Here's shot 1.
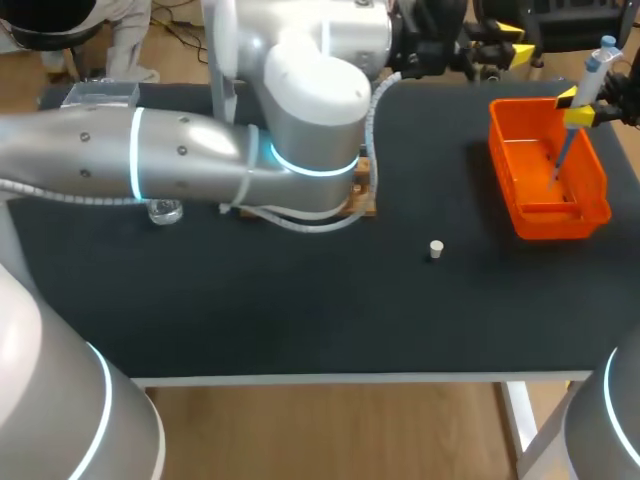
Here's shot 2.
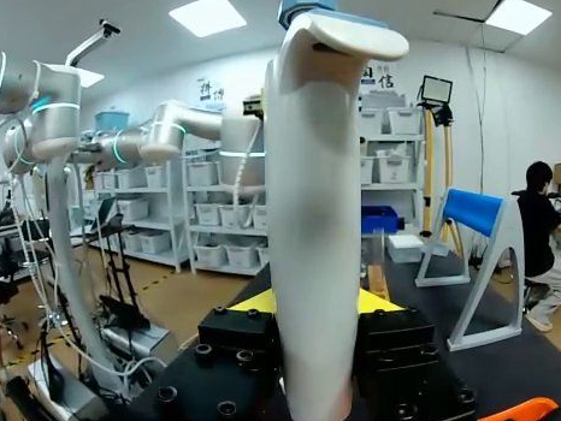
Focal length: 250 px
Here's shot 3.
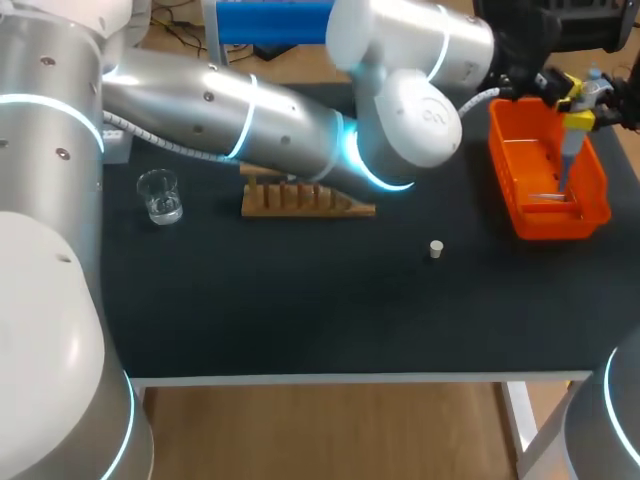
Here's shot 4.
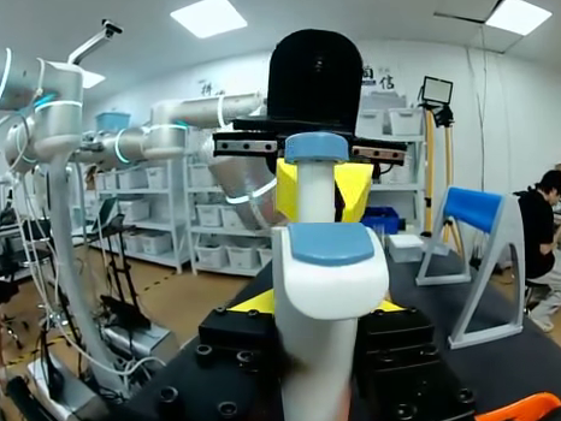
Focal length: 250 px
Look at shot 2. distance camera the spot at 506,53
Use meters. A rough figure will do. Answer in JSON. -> {"answer_m": 1.7}
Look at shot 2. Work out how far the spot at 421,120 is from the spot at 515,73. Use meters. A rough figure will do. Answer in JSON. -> {"answer_m": 1.9}
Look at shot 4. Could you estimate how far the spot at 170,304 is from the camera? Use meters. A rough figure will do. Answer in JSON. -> {"answer_m": 2.0}
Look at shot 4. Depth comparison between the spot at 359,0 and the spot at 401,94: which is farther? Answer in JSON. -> {"answer": "spot at 401,94"}
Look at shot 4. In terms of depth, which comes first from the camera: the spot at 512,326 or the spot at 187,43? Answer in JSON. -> {"answer": "spot at 512,326"}
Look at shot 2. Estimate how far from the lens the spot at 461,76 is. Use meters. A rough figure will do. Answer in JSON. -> {"answer_m": 2.0}
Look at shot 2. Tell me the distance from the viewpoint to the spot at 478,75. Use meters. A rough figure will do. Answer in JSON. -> {"answer_m": 1.9}
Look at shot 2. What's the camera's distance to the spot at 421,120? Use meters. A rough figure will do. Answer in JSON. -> {"answer_m": 1.9}
